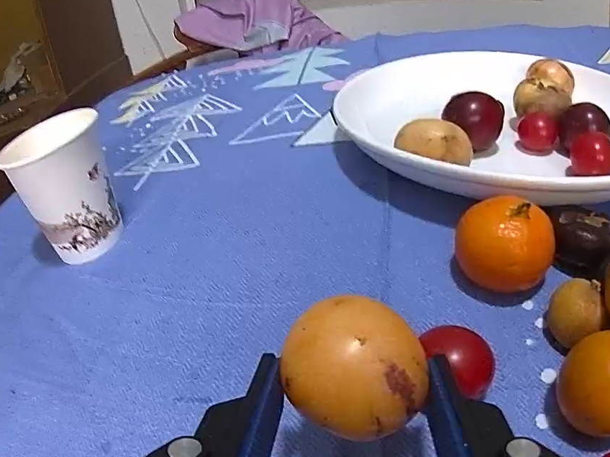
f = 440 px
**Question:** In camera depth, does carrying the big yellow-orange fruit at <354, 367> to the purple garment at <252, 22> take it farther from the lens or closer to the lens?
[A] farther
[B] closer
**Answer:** A

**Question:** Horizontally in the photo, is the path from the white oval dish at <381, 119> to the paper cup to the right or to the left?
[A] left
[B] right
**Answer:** A

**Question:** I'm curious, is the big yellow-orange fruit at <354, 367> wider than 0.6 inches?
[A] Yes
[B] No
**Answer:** A

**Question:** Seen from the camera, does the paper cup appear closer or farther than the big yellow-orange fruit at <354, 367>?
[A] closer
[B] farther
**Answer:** B

